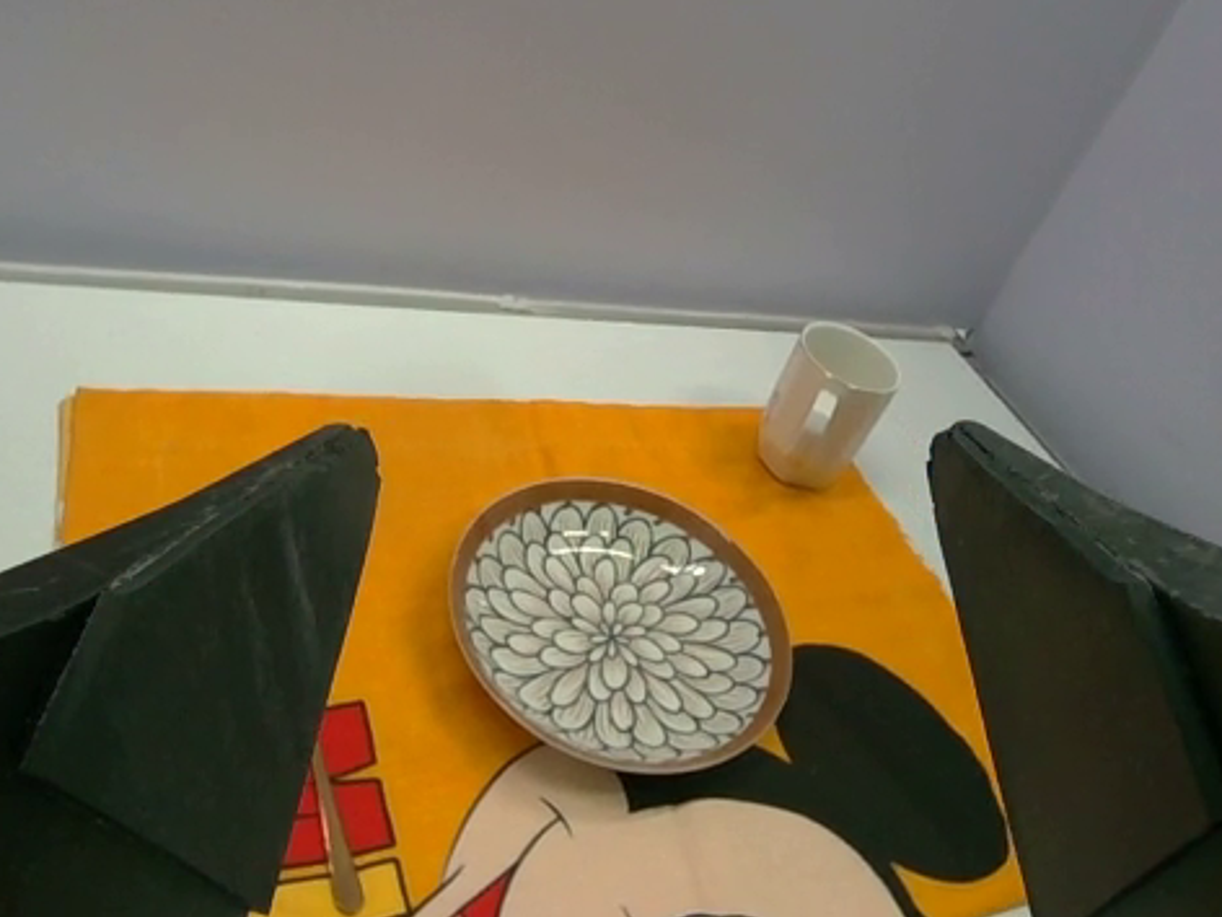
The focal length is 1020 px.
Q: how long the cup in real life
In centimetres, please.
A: 13 cm
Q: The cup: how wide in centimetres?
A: 8 cm
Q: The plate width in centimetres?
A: 20 cm
